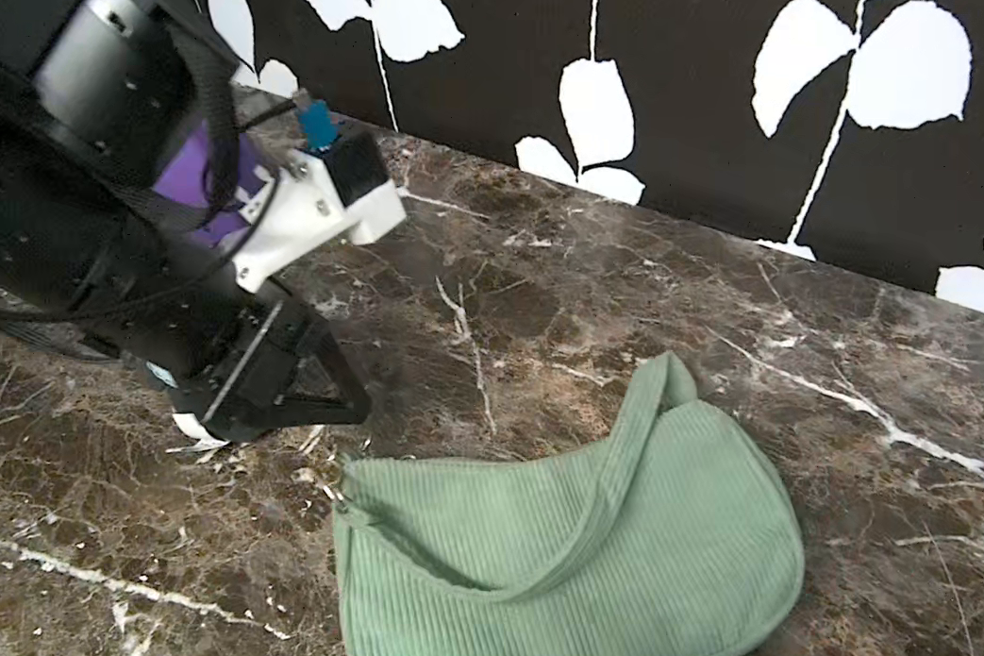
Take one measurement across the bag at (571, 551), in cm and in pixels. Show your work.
True size: about 26.6 cm
Opposite edges: (342, 630), (780, 480)
Size in pixels = sqrt((780 - 342)^2 + (630 - 480)^2) = 463 px
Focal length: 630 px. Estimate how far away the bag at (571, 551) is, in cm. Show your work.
Depth = focal length * true size / size in pixels = 630 * 26.6 / 463 = 36.2 cm
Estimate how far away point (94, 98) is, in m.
0.193
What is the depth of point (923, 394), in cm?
43.9
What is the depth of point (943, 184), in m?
0.450
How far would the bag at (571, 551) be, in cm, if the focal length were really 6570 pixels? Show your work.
Depth = focal length * true size / size in pixels = 6570 * 26.6 / 463 = 377.5 cm
